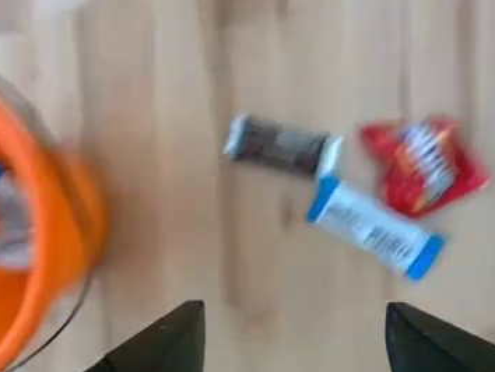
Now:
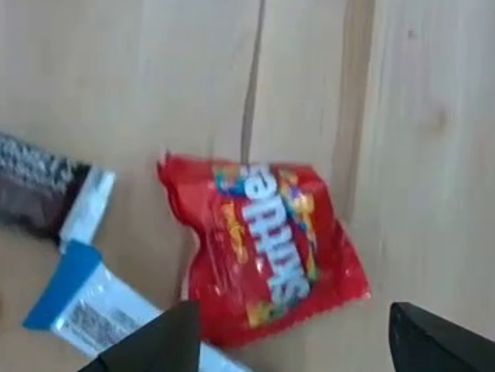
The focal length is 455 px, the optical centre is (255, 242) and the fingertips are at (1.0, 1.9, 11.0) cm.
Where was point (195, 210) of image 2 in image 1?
[381, 152]
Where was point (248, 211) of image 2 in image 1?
[409, 149]
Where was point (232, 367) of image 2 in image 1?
[410, 229]
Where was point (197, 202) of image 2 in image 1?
[382, 147]
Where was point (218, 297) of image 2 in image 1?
[398, 195]
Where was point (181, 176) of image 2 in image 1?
[373, 136]
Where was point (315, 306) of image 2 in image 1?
[453, 196]
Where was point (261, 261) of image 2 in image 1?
[419, 173]
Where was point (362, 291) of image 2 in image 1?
[480, 185]
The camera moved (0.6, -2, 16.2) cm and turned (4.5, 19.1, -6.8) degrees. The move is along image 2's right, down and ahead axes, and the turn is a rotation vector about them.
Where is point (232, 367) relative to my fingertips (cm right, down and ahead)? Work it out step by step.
In image 1: (410, 229)
Lens distortion: small
With the camera's turn undone = (410, 229) rotated by (-4.5, -19.1, 6.8) degrees = (251, 273)
Shift in y = 273 - 367 = -94 px
Pixels from centre = 273 - 242 = 31 px
Depth = (focal length × move down - pixels from centre × move ahead) / shift = (455 × (-2) - 31 × 16.2) / (-94) = (-910 - 502.2) / (-94) = -1412.2 / (-94) = 15.0 cm
Right of the camera = (x - centre x) × depth / focal length = (232 - 255) × 15.0 / 455 = -0.8 cm
Down from the camera = (y - centre y) × depth / focal length = (367 - 242) × 15.0 / 455 = 4.1 cm
From the fingertips = (right, down, depth) - fingertips = (-0.8, 4.1, 15.0) - (1.0, 1.9, 11.0) = (-1.8, 2.2, 4.0) cm
Would closing now pinch that exact spot? no
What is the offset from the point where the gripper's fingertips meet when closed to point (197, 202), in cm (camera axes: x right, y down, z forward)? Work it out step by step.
In image 1: (382, 147)
Lens distortion: small
With the camera's turn undone = (382, 147) rotated by (-4.5, -19.1, 6.8) degrees = (235, 193)
Shift in x = 235 - 197 = 38 px
Pixels from centre = 235 - 255 = -20 px
Depth = (focal length × move right - pixels from centre × move ahead) / shift = (455 × 0.6 - (-20) × 16.2) / 38 = (273 - (-324)) / 38 = 597 / 38 = 15.7 cm
Right of the camera = (x - centre x) × depth / focal length = (197 - 255) × 15.7 / 455 = -2.0 cm
Down from the camera = (y - centre y) × depth / focal length = (202 - 242) × 15.7 / 455 = -1.4 cm
From the fingertips = (right, down, depth) - fingertips = (-2.0, -1.4, 15.7) - (1.0, 1.9, 11.0) = (-3.0, -3.3, 4.7) cm
Would closing now pinch that exact spot? no
